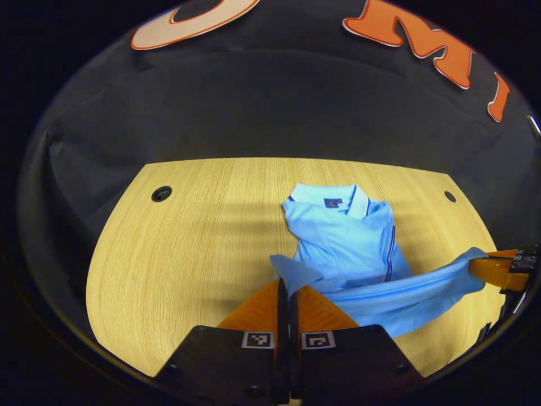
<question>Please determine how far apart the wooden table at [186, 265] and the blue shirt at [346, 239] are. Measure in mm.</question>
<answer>272 millimeters.</answer>
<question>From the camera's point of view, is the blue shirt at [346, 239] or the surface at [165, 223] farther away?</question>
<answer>The surface at [165, 223].</answer>
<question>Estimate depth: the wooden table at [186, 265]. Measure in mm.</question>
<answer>259 millimeters.</answer>
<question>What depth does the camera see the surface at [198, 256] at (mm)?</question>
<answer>272 millimeters.</answer>
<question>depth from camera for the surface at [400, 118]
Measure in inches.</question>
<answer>12.3 inches.</answer>
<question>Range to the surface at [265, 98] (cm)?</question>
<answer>30.8 centimeters.</answer>
